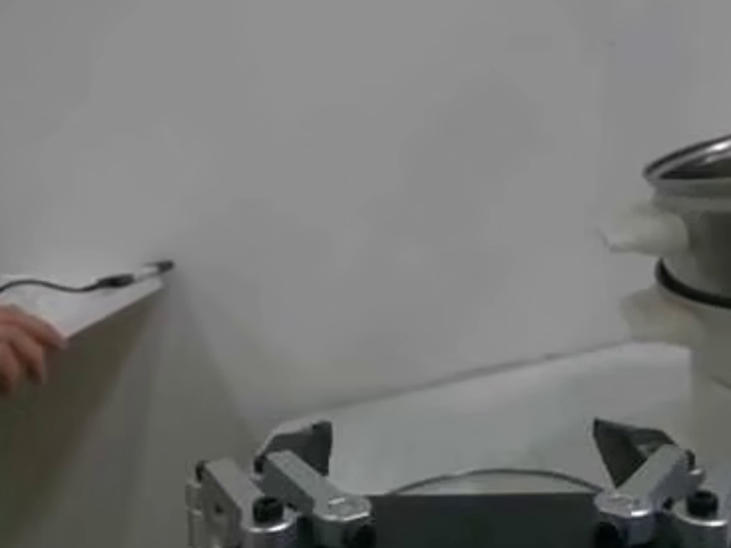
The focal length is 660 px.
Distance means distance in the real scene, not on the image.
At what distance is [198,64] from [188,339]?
0.327 metres

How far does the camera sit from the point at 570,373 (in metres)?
0.693

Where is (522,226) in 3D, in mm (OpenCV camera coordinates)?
(178, -54, 726)

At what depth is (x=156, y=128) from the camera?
78.2 centimetres

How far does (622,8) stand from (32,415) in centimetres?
87.2

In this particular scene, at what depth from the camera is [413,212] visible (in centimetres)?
74.6

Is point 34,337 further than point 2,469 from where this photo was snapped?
No

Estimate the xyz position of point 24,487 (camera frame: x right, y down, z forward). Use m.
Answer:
(-0.461, 0.290, 0.930)

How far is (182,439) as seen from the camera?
34.22 inches

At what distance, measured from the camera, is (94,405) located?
0.881m

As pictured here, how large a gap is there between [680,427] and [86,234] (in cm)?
69.4

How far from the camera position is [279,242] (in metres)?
0.785

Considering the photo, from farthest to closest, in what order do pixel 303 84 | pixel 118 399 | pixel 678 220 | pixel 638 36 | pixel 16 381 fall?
pixel 118 399, pixel 303 84, pixel 638 36, pixel 16 381, pixel 678 220

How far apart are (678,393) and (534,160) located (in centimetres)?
28.5

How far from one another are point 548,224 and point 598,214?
0.055 m

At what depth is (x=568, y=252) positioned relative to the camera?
0.724 m

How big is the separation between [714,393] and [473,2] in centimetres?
47.3

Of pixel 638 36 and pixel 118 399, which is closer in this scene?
pixel 638 36

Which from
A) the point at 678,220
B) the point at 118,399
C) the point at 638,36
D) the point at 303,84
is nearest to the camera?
the point at 678,220

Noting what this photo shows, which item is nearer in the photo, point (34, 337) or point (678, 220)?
point (678, 220)

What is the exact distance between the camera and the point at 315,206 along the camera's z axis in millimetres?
767

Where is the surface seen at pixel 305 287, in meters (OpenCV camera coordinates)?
(-0.069, 0.017, 0.792)

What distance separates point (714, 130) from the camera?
2.181ft
